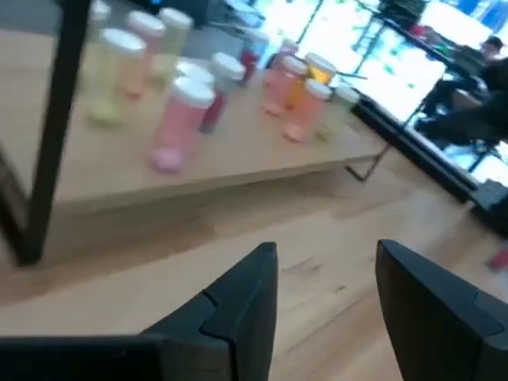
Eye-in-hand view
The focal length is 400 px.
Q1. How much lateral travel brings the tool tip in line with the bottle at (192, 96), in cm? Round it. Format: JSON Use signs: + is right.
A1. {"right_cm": -7}

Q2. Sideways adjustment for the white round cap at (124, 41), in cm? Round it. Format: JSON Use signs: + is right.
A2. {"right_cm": -12}

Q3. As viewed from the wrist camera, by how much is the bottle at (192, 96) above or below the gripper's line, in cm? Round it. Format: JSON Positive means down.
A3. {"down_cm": -3}

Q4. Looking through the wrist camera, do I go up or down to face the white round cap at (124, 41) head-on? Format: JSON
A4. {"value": "up"}

